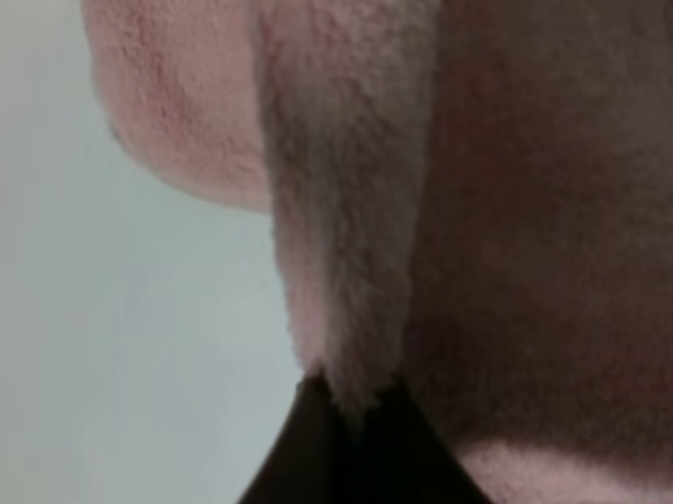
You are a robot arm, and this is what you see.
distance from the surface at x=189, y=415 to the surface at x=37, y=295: 75 millimeters
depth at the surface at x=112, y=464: 308 millimeters
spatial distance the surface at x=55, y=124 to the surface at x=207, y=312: 78 millimeters
